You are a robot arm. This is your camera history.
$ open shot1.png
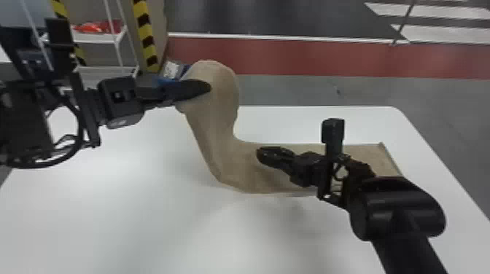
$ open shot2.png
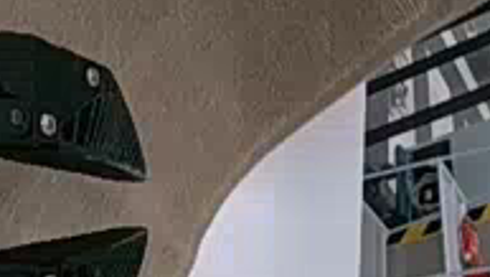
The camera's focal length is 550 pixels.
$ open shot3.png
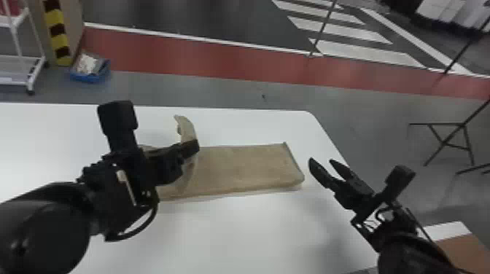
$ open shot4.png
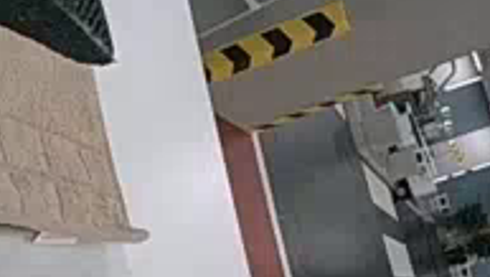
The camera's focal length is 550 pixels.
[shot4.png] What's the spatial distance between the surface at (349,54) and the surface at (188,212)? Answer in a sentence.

From the surface at (349,54) to the surface at (188,212) it is 218.2 centimeters.

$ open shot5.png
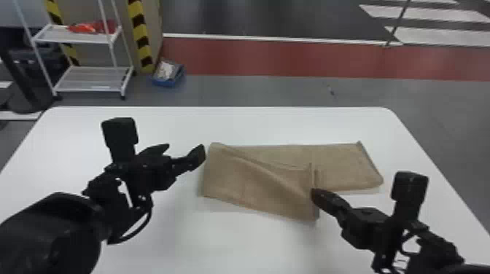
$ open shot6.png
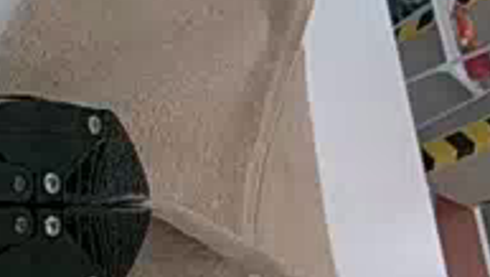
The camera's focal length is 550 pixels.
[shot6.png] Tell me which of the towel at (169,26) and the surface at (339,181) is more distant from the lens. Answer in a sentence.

Given the towel at (169,26) and the surface at (339,181), the farther one from the lens is the surface at (339,181).

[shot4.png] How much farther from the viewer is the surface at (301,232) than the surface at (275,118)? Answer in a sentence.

The depth gap between the surface at (275,118) and the farther surface at (301,232) is 54.7 centimeters.

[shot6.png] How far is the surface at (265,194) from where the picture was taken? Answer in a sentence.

By my estimate, the surface at (265,194) is 35.4 centimeters from the camera.

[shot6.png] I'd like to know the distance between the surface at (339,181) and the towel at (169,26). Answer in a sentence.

distance from the surface at (339,181) to the towel at (169,26) is roughly 17.7 centimeters

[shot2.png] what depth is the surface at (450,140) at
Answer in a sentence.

Along the camera's viewing axis, the surface at (450,140) is 260.5 centimeters out.

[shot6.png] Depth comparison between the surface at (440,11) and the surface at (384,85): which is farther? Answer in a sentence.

When the surface at (440,11) and the surface at (384,85) are compared by camera distance, the farther is the surface at (440,11).

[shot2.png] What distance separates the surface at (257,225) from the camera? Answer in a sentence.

The range from the camera to the surface at (257,225) is 36.6 centimeters.

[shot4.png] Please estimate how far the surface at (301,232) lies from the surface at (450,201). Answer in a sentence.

As the crow flies, the surface at (301,232) to the surface at (450,201) is 823.6 centimeters.

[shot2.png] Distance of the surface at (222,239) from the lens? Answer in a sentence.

The image puts the surface at (222,239) at a depth of 33.3 centimeters.

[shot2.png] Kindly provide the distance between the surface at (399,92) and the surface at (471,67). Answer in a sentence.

The distance of the surface at (399,92) from the surface at (471,67) is about 384.1 centimeters.

